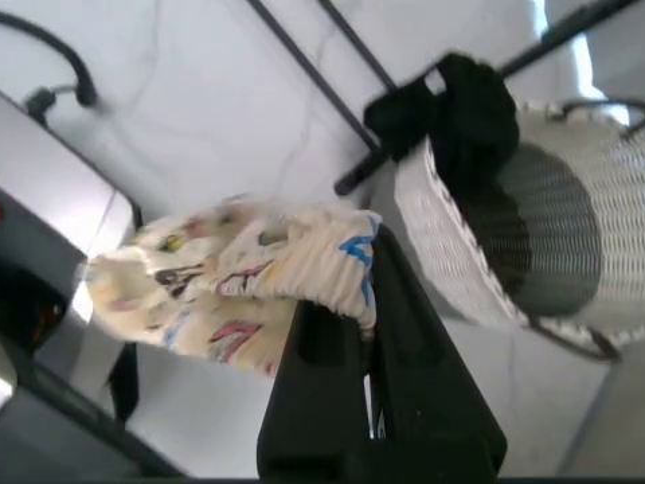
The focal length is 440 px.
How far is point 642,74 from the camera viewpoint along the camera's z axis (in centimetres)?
115.3

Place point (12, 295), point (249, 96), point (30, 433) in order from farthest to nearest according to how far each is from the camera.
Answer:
point (249, 96)
point (12, 295)
point (30, 433)

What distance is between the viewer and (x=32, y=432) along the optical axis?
30.6 cm

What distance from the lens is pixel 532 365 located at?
115.1 cm

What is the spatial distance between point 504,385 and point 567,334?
65.2cm

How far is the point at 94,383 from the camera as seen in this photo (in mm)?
547

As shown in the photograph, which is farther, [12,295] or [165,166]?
[165,166]

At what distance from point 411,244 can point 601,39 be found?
95.8 centimetres

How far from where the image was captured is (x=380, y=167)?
3.268ft

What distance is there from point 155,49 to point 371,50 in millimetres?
493

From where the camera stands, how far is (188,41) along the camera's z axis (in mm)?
876

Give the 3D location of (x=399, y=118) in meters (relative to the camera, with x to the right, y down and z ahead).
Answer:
(0.101, -0.162, 0.571)

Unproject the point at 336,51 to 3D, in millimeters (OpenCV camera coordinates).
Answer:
(33, -441, 1001)

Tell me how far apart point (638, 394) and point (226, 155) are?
124.0cm

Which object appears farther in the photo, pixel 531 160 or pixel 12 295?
pixel 531 160

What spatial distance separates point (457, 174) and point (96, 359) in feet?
1.742

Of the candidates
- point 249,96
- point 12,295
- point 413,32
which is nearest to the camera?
point 12,295

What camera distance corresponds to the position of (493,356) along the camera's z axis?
110.6cm

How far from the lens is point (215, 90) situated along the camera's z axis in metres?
0.891

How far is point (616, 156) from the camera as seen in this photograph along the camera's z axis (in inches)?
27.85

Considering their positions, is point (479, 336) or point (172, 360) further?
point (479, 336)

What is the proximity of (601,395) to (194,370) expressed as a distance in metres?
1.125

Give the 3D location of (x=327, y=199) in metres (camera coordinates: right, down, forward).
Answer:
(0.010, -0.095, 0.966)
